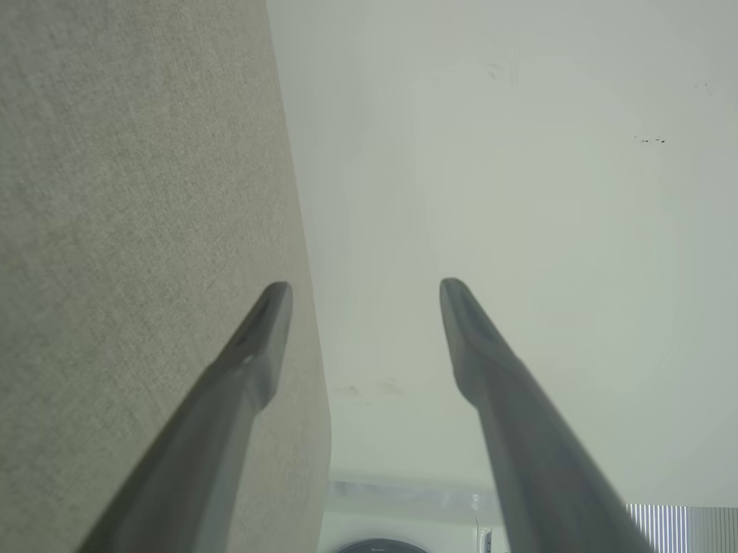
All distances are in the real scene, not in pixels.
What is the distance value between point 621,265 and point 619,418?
14.29 inches

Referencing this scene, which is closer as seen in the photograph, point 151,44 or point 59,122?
point 59,122

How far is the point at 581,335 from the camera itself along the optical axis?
0.772m

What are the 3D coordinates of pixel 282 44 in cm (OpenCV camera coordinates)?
(-12.3, -33.0, 52.0)

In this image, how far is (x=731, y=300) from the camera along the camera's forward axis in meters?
0.653

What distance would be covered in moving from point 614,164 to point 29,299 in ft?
2.279

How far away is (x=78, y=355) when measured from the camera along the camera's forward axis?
13.9 centimetres

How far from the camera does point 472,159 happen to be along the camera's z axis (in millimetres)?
587

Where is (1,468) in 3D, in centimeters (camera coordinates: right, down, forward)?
(-11.6, 6.1, 11.6)

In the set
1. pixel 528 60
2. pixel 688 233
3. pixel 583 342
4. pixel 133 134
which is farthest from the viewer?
pixel 583 342

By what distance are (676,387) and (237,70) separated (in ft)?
3.124

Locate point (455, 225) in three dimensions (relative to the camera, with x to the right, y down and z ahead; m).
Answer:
(0.154, -0.091, 0.658)

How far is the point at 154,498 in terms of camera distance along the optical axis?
56 mm

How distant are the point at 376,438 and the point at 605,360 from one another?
62.3cm

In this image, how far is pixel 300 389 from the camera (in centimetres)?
40.3

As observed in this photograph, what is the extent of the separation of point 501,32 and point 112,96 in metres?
0.512

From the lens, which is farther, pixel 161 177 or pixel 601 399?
pixel 601 399

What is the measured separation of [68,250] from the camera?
0.431 ft

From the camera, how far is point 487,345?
3.16 inches

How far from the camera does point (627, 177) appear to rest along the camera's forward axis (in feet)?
1.892

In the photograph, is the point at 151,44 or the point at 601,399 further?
the point at 601,399

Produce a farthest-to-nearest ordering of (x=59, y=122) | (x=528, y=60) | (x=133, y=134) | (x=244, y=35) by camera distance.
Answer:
(x=528, y=60)
(x=244, y=35)
(x=133, y=134)
(x=59, y=122)

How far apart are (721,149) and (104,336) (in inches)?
31.04
